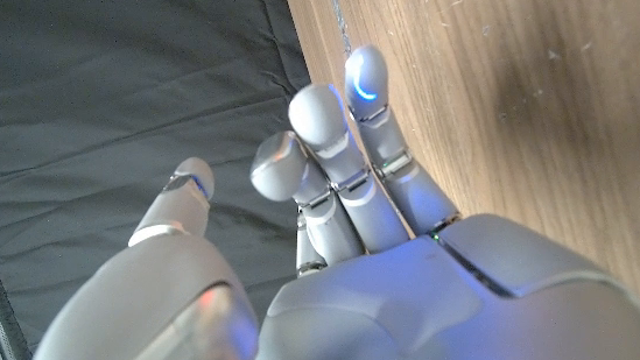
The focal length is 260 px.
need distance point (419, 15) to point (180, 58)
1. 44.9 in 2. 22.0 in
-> 2.
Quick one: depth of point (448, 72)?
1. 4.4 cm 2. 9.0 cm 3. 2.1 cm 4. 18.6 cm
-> 4.
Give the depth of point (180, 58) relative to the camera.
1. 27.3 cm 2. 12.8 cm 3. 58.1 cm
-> 3.
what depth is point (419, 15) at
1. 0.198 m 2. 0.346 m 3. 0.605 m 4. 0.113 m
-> 1.
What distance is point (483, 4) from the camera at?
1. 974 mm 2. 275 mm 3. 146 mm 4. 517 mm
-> 3.
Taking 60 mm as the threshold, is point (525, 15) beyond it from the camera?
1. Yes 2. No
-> 1.
